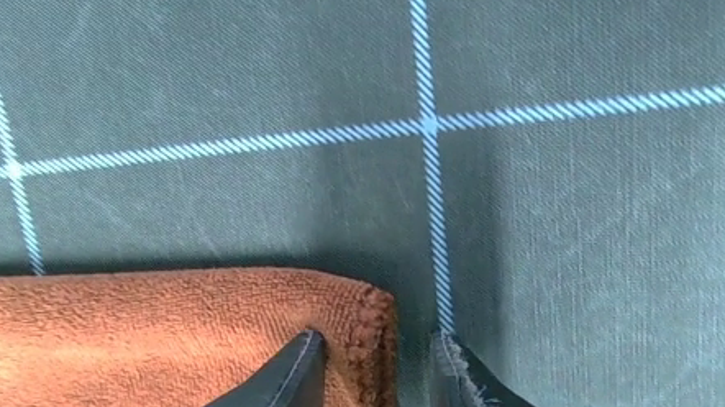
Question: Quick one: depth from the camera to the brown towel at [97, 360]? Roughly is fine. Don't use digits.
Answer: sixteen centimetres

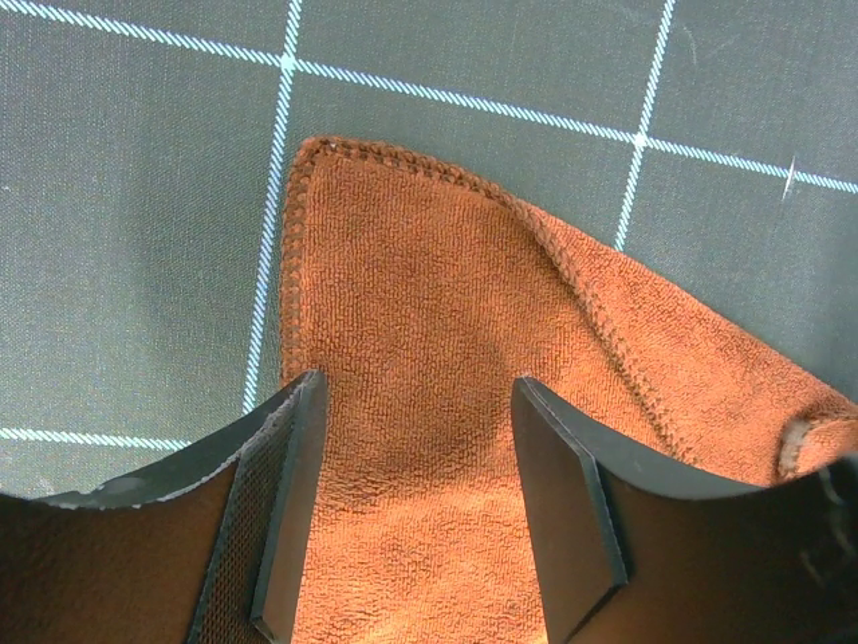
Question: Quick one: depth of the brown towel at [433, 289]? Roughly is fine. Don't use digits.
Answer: fifteen centimetres

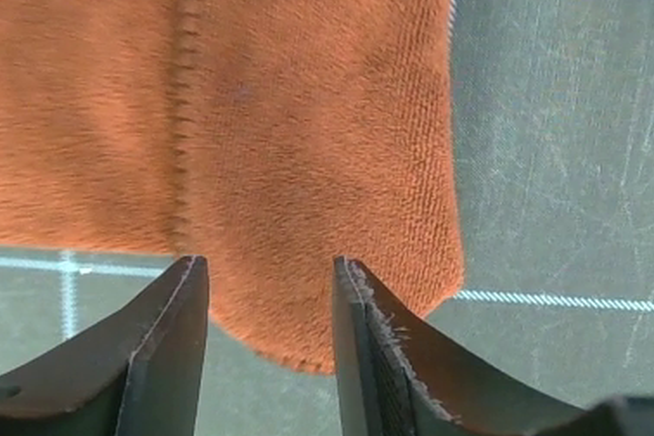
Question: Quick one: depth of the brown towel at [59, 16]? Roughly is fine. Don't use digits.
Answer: eighteen centimetres

